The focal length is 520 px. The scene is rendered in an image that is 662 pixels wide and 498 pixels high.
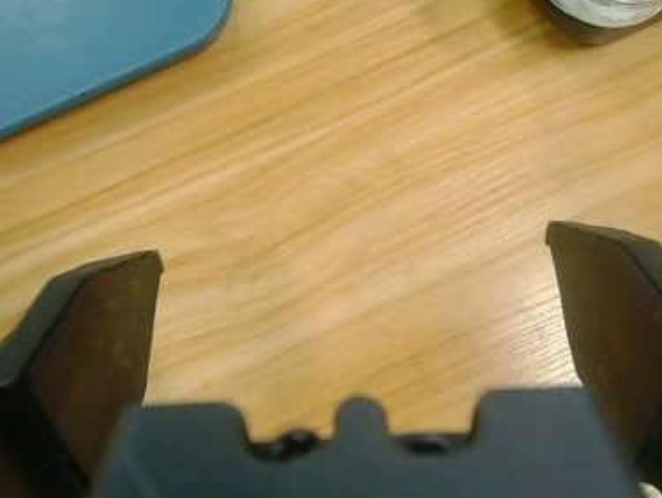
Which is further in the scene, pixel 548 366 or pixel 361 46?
pixel 361 46

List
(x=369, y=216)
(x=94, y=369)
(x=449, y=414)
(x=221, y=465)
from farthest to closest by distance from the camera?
(x=369, y=216), (x=449, y=414), (x=94, y=369), (x=221, y=465)

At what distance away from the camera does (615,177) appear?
0.25 metres

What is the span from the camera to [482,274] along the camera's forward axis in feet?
0.81

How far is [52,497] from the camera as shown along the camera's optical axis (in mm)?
83

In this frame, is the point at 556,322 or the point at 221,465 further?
the point at 556,322

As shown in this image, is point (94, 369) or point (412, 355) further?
point (412, 355)

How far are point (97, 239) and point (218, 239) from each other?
58 millimetres

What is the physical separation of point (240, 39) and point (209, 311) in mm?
138

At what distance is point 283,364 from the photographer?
24.3cm

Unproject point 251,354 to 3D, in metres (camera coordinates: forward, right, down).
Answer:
(0.245, -0.037, 0.049)

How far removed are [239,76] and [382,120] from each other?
0.07 m

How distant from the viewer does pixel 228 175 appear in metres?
0.26

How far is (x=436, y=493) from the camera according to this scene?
0.05 metres

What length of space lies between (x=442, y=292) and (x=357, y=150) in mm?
81

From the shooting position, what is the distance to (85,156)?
0.27 m

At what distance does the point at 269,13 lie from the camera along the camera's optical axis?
27.9 cm

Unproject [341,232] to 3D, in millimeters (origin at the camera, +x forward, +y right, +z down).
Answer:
(255, 5, -8)

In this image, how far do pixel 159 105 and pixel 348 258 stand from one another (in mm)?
122

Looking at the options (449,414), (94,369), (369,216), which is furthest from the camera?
(369,216)

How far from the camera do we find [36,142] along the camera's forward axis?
270 mm

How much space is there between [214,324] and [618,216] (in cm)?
20.1

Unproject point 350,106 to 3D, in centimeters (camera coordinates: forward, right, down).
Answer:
(26.7, 1.0, -7.0)
